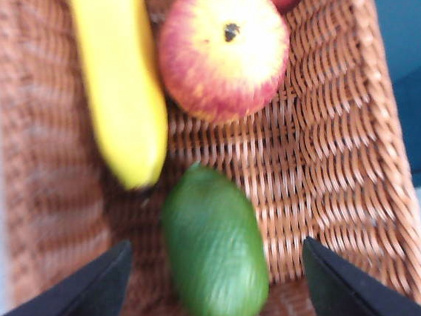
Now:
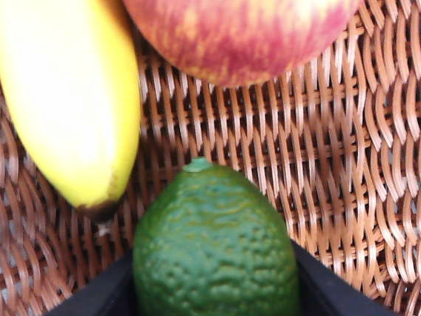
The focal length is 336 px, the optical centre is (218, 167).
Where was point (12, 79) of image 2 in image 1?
[103, 116]
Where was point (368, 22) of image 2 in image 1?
[297, 90]
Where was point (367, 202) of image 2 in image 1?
[305, 200]
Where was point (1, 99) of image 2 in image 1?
[85, 130]
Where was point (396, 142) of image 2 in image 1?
[317, 159]
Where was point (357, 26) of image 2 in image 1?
[292, 92]
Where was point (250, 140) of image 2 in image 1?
[230, 159]
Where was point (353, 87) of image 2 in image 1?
[292, 128]
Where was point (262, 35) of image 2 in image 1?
[232, 95]
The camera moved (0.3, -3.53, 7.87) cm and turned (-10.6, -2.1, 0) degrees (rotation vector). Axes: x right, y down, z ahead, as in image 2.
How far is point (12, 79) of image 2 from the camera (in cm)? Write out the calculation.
In image 1: (103, 116)
Lens distortion: small
With the camera's turn undone = (103, 116) rotated by (10.6, 2.1, 0) degrees = (112, 51)
Shift in x = 112 - 12 = 100 px
Pixels from centre = 112 - 218 = -106 px
Depth = (focal length * move right - pixels from centre * move ahead) / shift = (336 * 0.3 - (-106) * 7.87) / 100 = (100.8 - (-834.22)) / 100 = 935.02 / 100 = 9.4 cm
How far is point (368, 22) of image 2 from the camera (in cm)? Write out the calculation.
In image 1: (297, 90)
Lens distortion: small
With the camera's turn undone = (297, 90) rotated by (10.6, 2.1, 0) degrees = (316, 20)
Shift in x = 316 - 368 = -52 px
Pixels from centre = 316 - 218 = 98 px
Depth = (focal length * move right - pixels from centre * move ahead) / shift = (336 * 0.3 - 98 * 7.87) / (-52) = (100.8 - 771.26) / (-52) = -670.46 / (-52) = 12.9 cm
